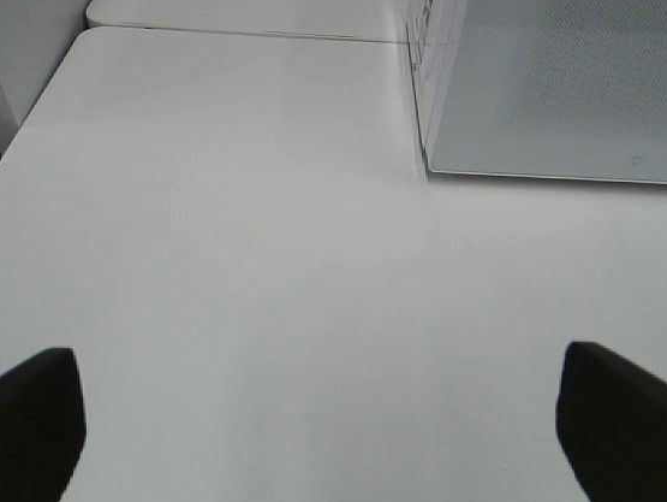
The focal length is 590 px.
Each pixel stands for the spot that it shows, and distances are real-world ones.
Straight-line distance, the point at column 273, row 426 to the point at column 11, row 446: 11 inches.
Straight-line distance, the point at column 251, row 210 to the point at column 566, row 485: 12 inches.
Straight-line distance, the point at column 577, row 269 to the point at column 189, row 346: 12 inches.
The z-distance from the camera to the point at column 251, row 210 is 20 inches.
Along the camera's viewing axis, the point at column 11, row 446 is 4 inches out.
